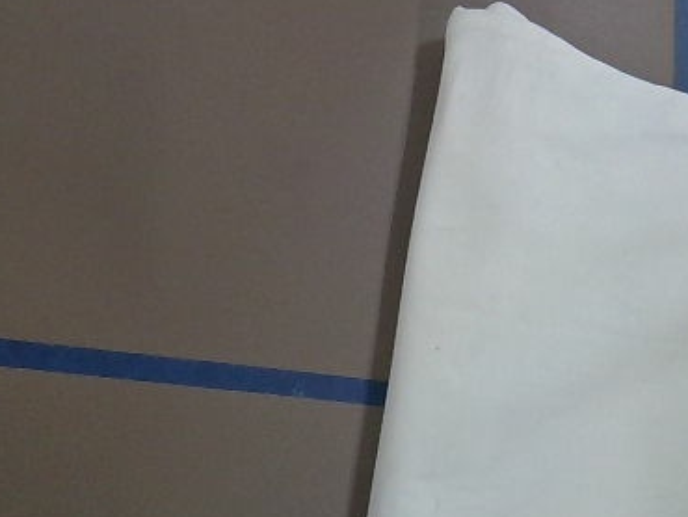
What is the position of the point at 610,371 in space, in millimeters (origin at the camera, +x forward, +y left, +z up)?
(367, -113, -47)

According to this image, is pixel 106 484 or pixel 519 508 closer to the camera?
pixel 106 484

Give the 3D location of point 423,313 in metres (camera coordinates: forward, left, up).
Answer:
(0.353, -0.032, -0.022)

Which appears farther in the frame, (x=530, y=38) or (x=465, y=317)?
(x=530, y=38)

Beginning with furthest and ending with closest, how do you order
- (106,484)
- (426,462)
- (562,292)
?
(562,292)
(426,462)
(106,484)

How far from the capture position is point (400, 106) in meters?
0.369

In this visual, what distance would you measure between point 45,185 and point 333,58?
129 mm

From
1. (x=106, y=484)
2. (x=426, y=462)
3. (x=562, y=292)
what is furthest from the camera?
(x=562, y=292)

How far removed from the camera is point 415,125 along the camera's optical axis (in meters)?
0.369

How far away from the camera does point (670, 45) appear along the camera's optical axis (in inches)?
15.81

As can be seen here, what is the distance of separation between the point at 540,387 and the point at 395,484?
0.237ft

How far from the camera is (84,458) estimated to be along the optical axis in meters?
0.321

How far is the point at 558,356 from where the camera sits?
14.28 inches

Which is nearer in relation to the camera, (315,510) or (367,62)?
(315,510)

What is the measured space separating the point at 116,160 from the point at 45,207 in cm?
3.2

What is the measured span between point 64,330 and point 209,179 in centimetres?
8.0

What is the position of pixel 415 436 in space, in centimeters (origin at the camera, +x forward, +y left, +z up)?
(34.5, -2.8, -7.0)

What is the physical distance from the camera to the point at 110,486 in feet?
1.055

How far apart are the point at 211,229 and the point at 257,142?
0.041 metres

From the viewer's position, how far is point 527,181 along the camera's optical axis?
14.69 inches

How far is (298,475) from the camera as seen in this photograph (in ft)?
1.101

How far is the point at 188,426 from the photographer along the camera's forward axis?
0.330 metres
